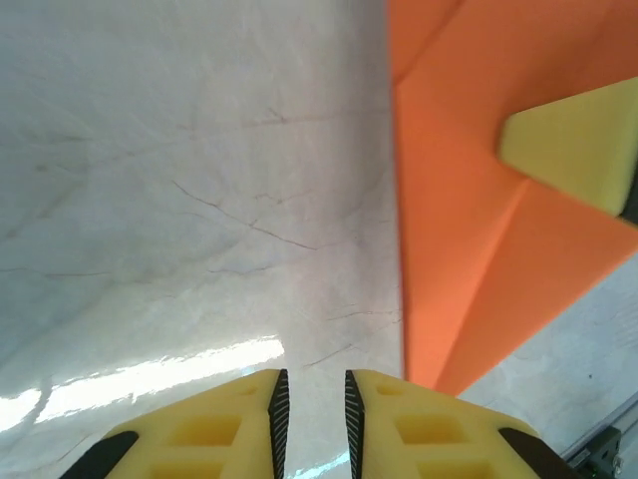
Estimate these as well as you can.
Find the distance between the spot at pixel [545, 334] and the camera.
about 29.8 cm
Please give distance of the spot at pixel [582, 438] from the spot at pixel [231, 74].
about 46.3 cm
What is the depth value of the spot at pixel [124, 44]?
about 10.9 cm
